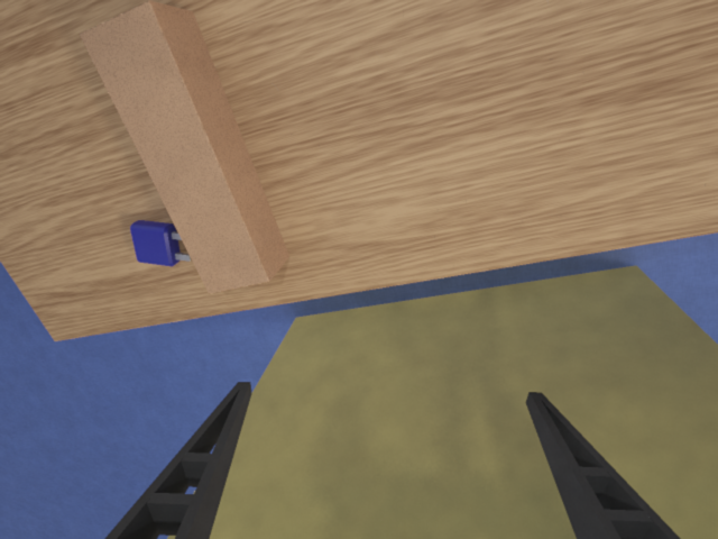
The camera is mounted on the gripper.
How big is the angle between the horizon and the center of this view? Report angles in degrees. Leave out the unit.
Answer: 62
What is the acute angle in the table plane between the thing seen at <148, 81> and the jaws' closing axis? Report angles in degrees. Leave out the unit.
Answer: 71
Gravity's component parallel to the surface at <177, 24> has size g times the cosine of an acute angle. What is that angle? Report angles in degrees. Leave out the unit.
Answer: 0
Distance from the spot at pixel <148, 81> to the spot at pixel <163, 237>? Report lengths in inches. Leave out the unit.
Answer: 5.7
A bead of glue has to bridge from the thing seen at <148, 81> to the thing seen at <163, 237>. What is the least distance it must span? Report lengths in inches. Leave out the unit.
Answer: 1.0
